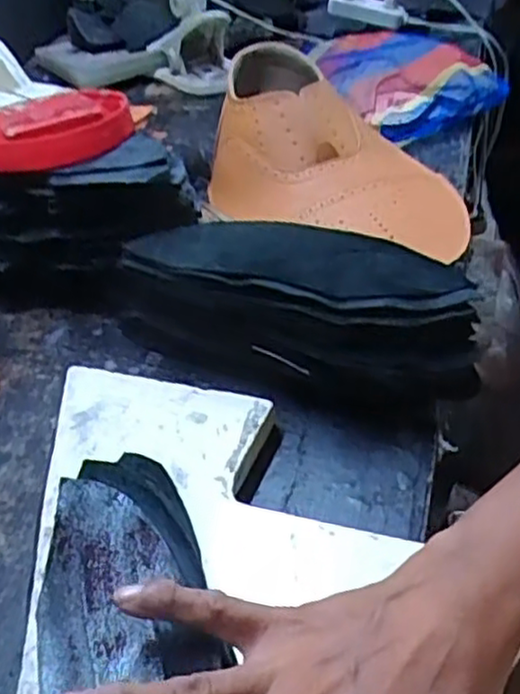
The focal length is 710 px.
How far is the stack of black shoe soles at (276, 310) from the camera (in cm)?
45.7
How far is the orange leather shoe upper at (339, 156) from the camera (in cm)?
61.6
